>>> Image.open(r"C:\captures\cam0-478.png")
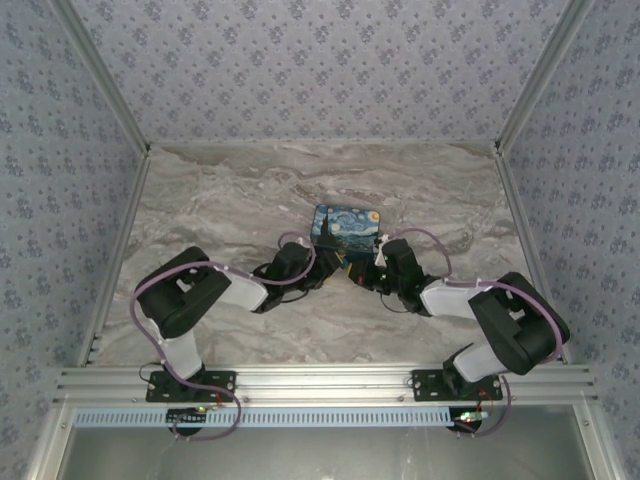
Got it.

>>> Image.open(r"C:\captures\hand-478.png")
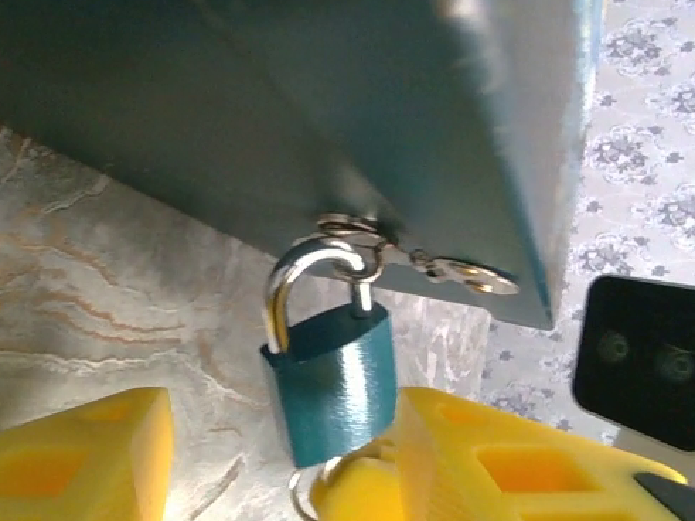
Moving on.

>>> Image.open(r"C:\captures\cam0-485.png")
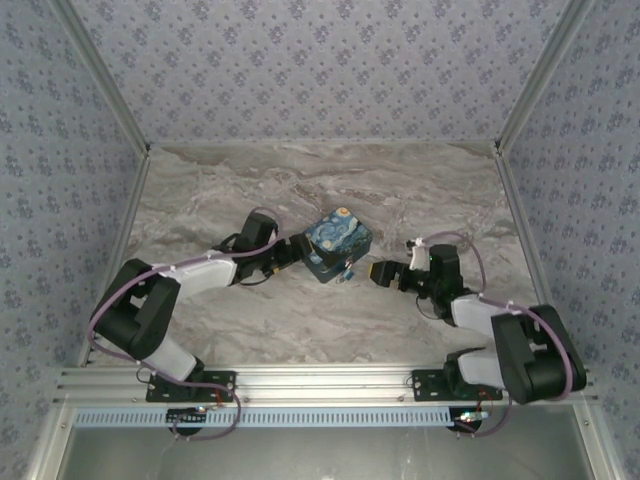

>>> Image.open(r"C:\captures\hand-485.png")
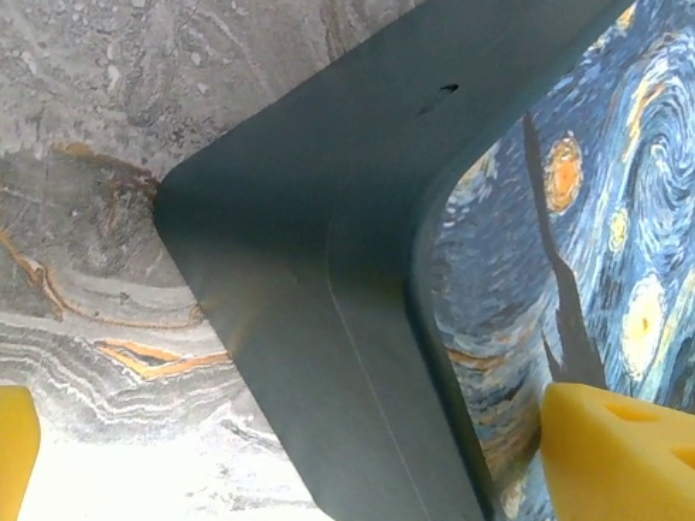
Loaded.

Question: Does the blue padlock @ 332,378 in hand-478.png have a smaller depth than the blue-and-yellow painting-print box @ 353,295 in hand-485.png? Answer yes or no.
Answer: no

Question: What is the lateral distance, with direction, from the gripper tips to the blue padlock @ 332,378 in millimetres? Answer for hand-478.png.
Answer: right: 9 mm

